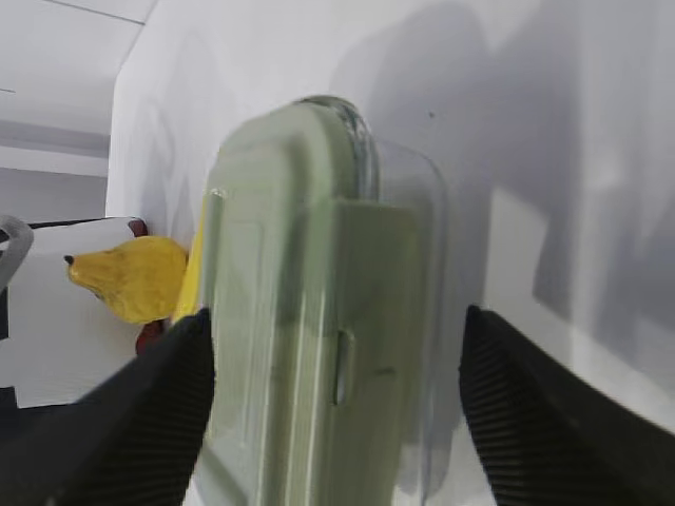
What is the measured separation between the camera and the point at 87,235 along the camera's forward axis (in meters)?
0.507

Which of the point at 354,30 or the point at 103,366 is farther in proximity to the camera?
the point at 103,366

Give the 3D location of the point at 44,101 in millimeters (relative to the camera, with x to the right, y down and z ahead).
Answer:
(-565, -252, 999)

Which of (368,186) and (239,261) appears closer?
(368,186)

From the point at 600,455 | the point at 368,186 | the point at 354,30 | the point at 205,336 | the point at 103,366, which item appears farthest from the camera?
the point at 103,366

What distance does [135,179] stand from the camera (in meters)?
0.663

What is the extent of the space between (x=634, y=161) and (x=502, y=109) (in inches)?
1.78

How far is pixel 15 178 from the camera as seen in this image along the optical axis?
1234mm

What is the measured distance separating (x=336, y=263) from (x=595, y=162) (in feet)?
0.223

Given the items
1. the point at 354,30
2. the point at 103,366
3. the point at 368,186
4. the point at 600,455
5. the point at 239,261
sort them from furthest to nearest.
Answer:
the point at 103,366 > the point at 354,30 > the point at 239,261 > the point at 368,186 > the point at 600,455

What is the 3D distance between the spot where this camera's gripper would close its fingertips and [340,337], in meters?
0.007

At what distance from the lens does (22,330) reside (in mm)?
418

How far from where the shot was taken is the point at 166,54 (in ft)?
1.820

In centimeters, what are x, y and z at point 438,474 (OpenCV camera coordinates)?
(3.2, 7.8, 16.7)

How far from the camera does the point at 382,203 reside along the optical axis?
0.440 ft

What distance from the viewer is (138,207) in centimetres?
62.9

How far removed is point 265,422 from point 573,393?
0.280 feet

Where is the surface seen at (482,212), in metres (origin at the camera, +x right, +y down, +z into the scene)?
(0.044, -0.006, 0.159)

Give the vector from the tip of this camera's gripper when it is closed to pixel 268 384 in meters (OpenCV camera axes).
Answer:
(-0.018, 0.015, 0.019)

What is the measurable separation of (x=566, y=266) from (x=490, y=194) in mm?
34

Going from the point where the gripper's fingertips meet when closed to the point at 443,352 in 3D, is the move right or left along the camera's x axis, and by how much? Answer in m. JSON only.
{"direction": "right", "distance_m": 0.035}

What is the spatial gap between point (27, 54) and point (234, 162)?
0.797 m

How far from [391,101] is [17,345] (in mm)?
372

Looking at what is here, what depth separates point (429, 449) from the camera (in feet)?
0.563

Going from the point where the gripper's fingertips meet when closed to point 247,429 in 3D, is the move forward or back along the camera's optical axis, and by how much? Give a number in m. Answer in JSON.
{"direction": "forward", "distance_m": 0.033}

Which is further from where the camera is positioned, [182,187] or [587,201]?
[182,187]

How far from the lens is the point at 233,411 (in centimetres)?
16.4
